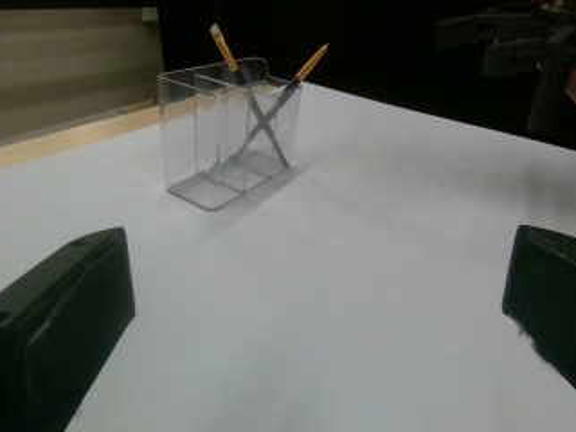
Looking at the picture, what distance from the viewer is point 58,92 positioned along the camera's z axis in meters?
1.45

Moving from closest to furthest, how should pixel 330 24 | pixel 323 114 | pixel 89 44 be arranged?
1. pixel 323 114
2. pixel 330 24
3. pixel 89 44

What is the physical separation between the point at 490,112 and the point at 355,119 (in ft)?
1.74

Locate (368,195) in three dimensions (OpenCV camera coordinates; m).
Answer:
(0.077, -0.020, 0.377)

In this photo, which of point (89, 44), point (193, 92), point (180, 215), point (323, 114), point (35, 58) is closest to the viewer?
point (193, 92)

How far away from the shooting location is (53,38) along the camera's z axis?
4.435ft

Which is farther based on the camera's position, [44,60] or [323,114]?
[44,60]

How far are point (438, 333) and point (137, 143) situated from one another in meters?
0.35

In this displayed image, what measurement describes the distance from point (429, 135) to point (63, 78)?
1.44 meters

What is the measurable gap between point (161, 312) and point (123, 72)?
1.69 m

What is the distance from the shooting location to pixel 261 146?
0.35 meters

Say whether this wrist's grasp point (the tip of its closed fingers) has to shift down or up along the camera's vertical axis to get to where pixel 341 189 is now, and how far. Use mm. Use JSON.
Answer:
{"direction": "up", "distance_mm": 32}

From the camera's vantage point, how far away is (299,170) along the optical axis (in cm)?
40.6

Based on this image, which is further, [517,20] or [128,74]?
[128,74]

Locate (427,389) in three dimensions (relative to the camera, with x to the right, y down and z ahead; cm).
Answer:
(7.3, 9.1, 20.5)

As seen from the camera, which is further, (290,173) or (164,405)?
(290,173)

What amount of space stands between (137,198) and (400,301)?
0.740 feet

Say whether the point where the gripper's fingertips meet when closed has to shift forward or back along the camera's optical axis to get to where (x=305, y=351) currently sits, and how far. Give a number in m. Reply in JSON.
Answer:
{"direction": "forward", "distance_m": 0.103}

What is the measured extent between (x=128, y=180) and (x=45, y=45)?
1.34 meters

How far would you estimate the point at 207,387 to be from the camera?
19.1 centimetres

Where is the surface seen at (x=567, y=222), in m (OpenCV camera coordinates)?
(0.267, 0.006, 0.376)

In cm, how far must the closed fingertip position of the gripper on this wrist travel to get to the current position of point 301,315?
13.7

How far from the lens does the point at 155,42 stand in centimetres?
172.0

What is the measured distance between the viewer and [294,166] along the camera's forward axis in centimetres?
41.4

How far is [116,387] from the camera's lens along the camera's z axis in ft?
0.61

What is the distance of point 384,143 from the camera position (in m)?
0.50

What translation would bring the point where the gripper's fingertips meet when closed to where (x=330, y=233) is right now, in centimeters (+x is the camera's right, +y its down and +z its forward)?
(2.6, 0.7, 20.5)
